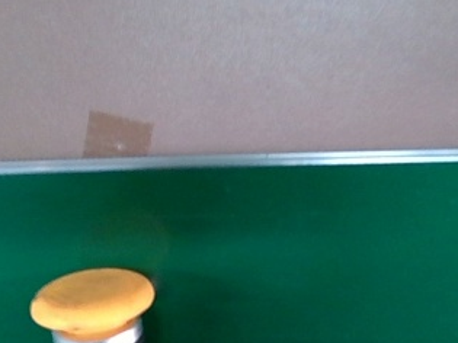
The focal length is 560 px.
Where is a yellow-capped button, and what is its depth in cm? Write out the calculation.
Position in the image: (89, 304)
Edge pixels: (30, 310), (154, 300)
Span in the image = sqrt((154 - 30)^2 + (310 - 300)^2) = 124 px
Physical span ≈ 3.9 cm
Distance from the camera = focal length * physical span / span in the image = 560 * 3.9 / 124 = 17.6 cm
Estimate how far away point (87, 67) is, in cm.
24.8
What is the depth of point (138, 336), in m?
0.181
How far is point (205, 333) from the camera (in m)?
0.199
